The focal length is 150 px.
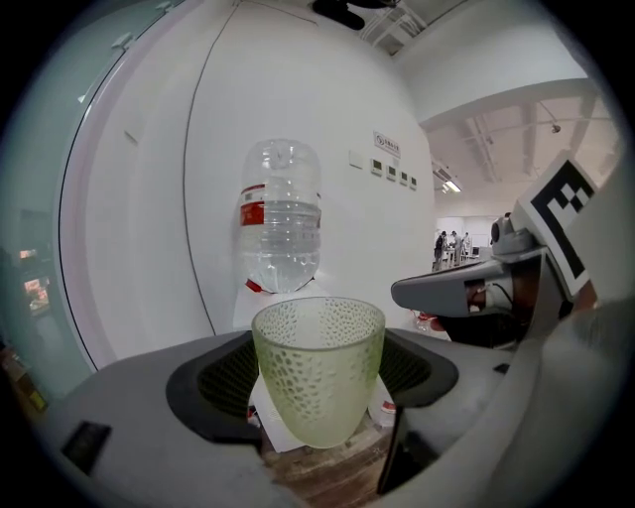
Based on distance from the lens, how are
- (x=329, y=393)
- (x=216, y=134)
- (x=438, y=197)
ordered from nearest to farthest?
1. (x=329, y=393)
2. (x=216, y=134)
3. (x=438, y=197)

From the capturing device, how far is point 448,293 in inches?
3.44

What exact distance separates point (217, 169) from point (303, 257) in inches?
18.89

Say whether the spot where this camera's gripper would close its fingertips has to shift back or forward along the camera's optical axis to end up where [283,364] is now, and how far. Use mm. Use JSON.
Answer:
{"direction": "back", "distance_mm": 50}

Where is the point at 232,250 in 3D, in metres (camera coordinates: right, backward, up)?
(-0.325, -0.524, 0.015)

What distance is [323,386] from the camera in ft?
0.20

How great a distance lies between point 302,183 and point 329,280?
48.9 centimetres

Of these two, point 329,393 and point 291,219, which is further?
point 291,219

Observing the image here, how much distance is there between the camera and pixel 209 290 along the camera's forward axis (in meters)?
0.49

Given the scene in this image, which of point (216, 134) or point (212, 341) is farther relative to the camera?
point (216, 134)

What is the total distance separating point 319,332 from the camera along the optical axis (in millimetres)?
111

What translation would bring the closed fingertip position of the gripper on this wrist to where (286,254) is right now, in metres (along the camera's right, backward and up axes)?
(-0.090, -0.269, 0.053)

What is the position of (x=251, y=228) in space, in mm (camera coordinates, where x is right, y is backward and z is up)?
(-172, -365, 67)

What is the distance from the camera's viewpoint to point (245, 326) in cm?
30.7

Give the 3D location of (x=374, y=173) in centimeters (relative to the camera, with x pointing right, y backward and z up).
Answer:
(33.7, -80.4, 48.9)

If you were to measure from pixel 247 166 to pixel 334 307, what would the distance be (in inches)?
17.21

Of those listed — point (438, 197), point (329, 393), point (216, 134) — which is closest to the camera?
point (329, 393)

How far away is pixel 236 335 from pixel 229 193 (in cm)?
57.8

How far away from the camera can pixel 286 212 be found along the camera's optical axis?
366mm

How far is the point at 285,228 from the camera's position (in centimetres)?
36.8

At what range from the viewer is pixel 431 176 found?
113.4 centimetres

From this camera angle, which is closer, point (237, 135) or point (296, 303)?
point (296, 303)

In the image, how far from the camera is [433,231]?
1.19m

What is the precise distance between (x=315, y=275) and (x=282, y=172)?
46.8cm

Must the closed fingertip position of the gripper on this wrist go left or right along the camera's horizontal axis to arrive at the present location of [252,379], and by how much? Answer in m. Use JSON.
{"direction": "left", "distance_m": 0.050}

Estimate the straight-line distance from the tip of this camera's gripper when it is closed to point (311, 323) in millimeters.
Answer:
14

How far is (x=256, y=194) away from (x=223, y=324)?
529 millimetres
